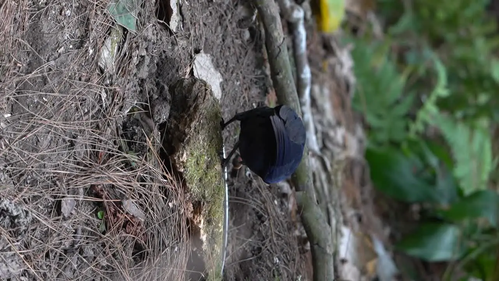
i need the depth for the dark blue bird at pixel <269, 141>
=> around 103cm
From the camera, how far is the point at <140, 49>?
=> around 109cm
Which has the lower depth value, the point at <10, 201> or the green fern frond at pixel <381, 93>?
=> the point at <10, 201>
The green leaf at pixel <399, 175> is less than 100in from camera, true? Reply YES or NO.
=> YES
